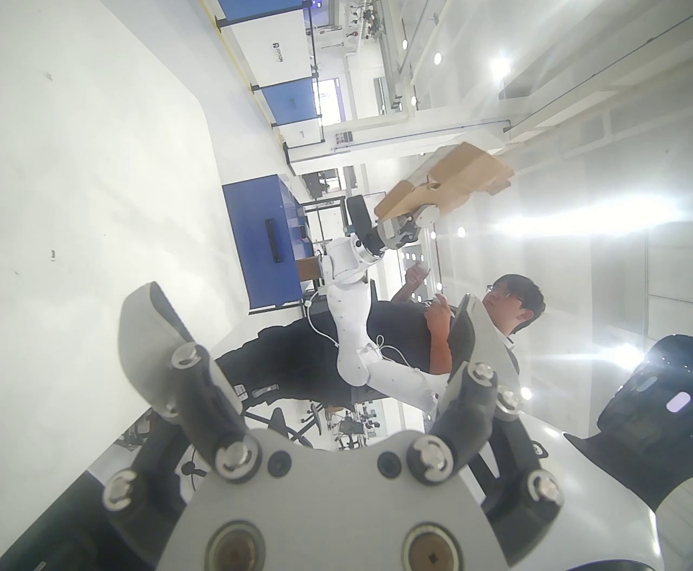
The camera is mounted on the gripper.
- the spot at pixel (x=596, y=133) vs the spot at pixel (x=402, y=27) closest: spot at pixel (x=596, y=133)
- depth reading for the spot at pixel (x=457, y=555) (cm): 4.3
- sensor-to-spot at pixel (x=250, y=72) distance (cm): 394.2
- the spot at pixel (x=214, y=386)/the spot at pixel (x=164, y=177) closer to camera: spot at pixel (x=214, y=386)
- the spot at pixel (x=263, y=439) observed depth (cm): 6.4
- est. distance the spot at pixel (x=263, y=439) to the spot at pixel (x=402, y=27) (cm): 765.3
